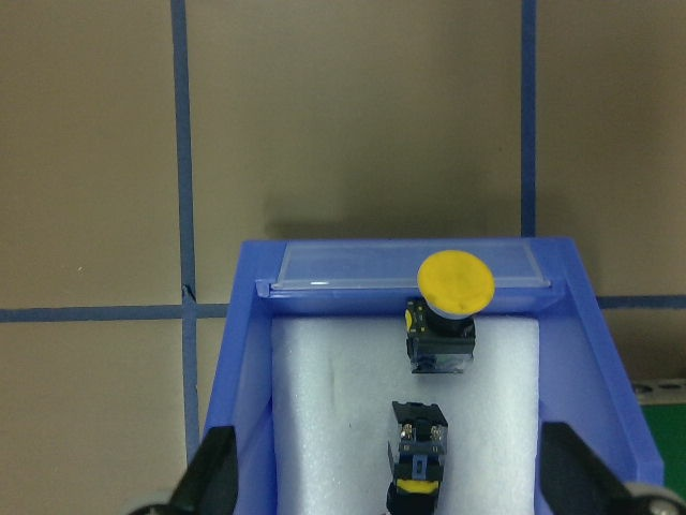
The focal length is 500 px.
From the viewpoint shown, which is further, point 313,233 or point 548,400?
point 313,233

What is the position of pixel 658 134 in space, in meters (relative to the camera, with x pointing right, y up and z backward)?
(0.216, 0.086, -0.342)

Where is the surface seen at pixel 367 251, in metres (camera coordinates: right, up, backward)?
(0.013, 0.005, -0.297)

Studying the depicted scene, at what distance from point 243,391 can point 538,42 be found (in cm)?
29.6

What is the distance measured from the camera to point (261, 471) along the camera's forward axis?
0.30m

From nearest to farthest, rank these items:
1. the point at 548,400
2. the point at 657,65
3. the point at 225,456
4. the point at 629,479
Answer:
the point at 225,456
the point at 629,479
the point at 548,400
the point at 657,65

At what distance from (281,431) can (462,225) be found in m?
0.18

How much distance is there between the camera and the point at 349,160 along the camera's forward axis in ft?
1.14

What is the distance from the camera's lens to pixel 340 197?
348 mm

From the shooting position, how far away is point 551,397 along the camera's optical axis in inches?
11.85

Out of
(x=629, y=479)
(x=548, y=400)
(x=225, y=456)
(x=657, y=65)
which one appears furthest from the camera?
(x=657, y=65)

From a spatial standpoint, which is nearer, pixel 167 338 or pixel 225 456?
pixel 225 456

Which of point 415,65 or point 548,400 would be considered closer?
point 548,400

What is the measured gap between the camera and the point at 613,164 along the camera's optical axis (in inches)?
13.54

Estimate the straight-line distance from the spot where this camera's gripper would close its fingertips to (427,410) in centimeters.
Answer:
15.4

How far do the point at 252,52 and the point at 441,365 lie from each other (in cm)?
24.4

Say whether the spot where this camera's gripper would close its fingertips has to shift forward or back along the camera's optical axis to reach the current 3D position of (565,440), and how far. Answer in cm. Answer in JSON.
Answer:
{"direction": "back", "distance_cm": 2.8}

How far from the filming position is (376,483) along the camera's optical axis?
1.064ft

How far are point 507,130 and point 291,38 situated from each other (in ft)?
0.53

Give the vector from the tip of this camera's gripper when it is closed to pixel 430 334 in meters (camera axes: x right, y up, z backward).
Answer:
(0.034, 0.016, -0.114)

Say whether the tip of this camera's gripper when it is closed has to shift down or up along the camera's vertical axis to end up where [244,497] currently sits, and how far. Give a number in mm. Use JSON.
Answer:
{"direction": "down", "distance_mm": 68}

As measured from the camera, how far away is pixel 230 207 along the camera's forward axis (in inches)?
13.76

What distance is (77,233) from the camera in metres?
0.35

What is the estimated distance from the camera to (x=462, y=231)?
1.141ft

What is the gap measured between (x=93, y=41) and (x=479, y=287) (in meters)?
0.31

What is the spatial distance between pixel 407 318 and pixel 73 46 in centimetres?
29.5

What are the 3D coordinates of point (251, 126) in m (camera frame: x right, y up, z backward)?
(-0.066, 0.093, -0.346)
